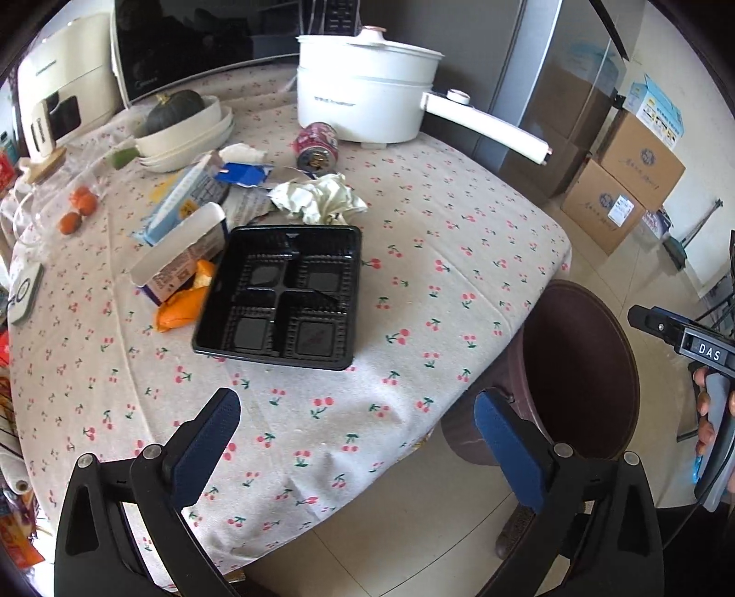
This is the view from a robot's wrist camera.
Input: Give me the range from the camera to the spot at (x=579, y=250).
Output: About 84 centimeters.
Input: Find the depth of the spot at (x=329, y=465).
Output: About 16 centimeters.
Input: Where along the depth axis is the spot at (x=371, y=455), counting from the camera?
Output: About 17 centimeters.
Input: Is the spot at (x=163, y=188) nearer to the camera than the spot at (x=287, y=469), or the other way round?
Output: The spot at (x=287, y=469).
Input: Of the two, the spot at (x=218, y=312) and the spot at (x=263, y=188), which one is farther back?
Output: The spot at (x=263, y=188).
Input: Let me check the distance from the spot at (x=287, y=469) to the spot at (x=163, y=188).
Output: About 33 centimeters.
